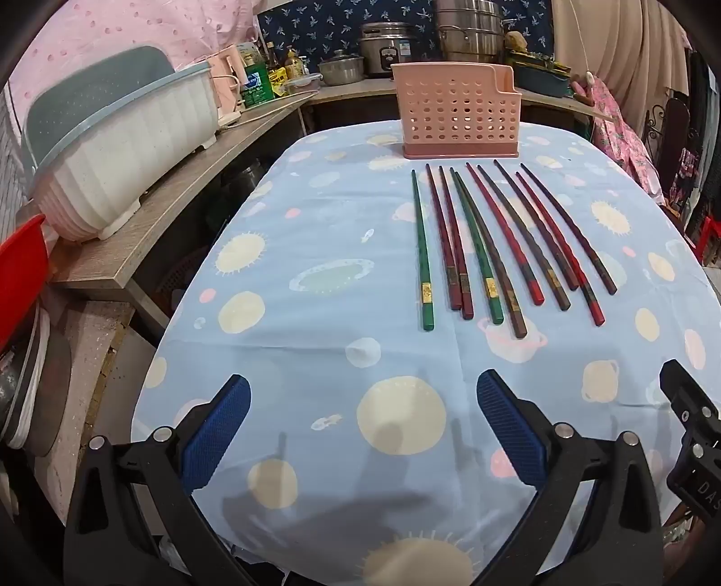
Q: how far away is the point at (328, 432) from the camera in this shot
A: 15.6 cm
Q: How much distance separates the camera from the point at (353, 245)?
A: 26.4 cm
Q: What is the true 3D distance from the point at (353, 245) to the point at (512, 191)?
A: 20.5 cm
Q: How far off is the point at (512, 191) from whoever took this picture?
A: 28.3 cm
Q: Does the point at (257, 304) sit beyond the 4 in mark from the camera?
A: yes
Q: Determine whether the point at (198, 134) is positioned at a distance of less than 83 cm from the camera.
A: yes
